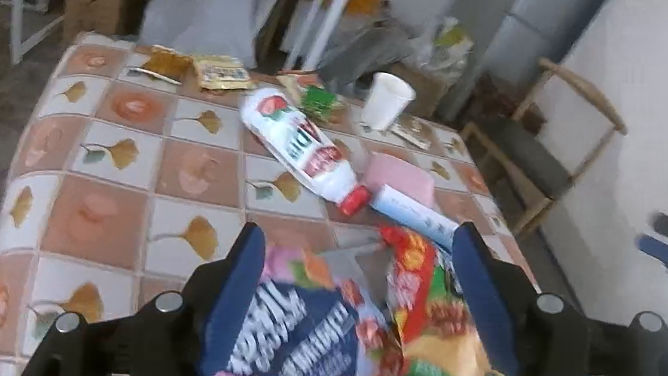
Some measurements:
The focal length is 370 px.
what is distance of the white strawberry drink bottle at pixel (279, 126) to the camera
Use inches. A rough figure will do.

17 inches

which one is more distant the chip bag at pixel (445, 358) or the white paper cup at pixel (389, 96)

the white paper cup

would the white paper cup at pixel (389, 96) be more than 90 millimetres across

no

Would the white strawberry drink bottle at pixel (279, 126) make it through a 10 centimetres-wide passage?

yes

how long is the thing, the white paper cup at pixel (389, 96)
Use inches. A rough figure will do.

4 inches

